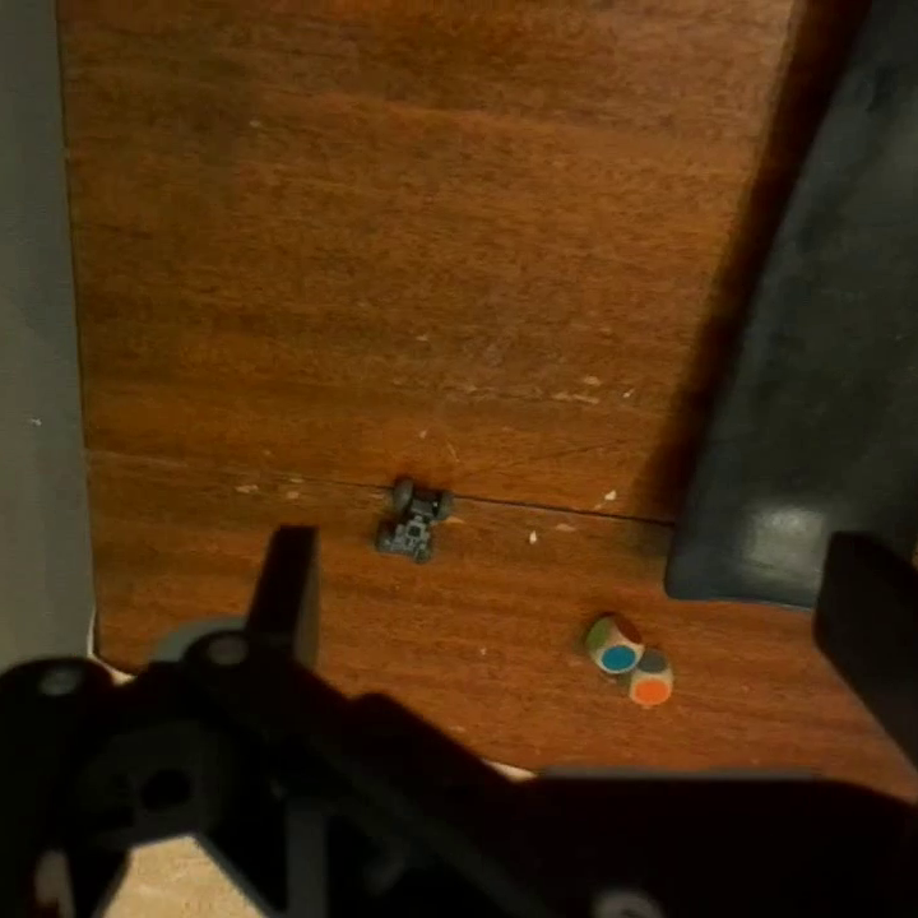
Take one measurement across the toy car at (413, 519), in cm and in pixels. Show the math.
Actual size ≈ 3.3 cm
Opposite edges: (401, 555), (425, 488)
Size in pixels = √((425 - 401)² + (555 - 488)²) = 71 px
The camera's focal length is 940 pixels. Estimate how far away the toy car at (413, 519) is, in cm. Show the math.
Distance from the camera = focal length · actual size / size in pixels = 940 · 3.3 / 71 = 43.7 cm
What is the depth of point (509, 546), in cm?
43.0
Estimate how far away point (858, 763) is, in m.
0.489
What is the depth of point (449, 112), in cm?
33.3
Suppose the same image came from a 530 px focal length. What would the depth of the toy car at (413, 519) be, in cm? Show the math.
Distance from the camera = focal length · actual size / size in pixels = 530 · 3.3 / 71 = 24.6 cm
